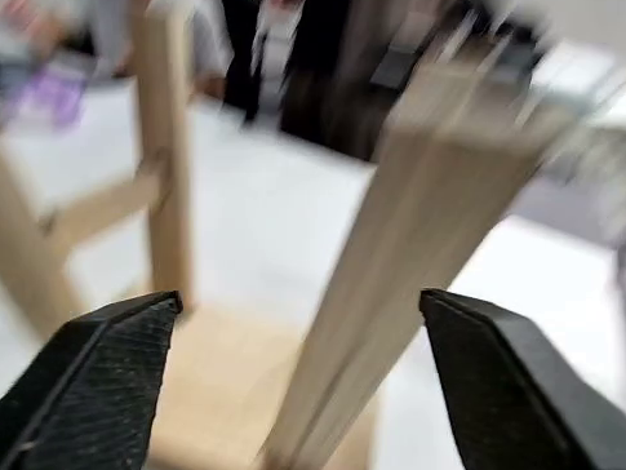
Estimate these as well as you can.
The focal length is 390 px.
> What's the depth of the spot at pixel <541, 350> in this frame (m)? Round it.
The depth at the spot at pixel <541, 350> is 0.06 metres.
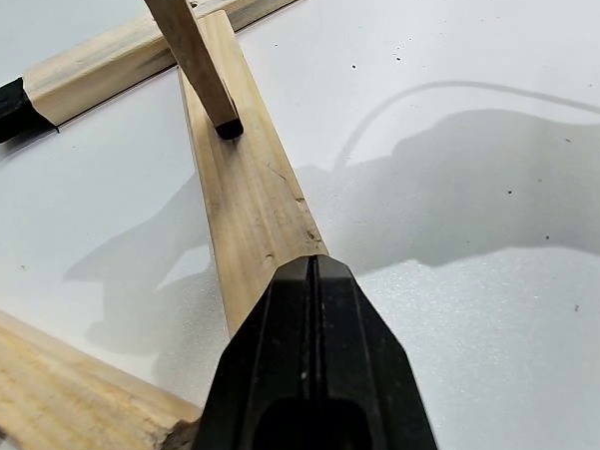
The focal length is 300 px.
> What's the depth of the spot at pixel <491, 129> in this frame (m)? Round it.
The depth at the spot at pixel <491, 129> is 0.15 metres.
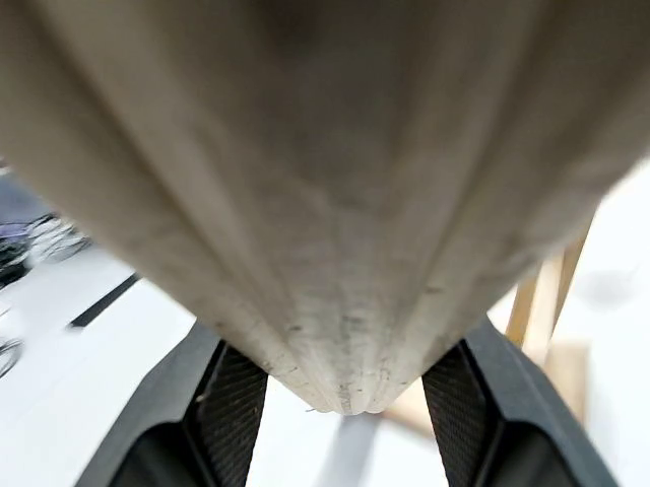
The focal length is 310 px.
> What's the depth of the spot at pixel <259, 283> in this frame (m)? Round it.
The depth at the spot at pixel <259, 283> is 0.05 metres.
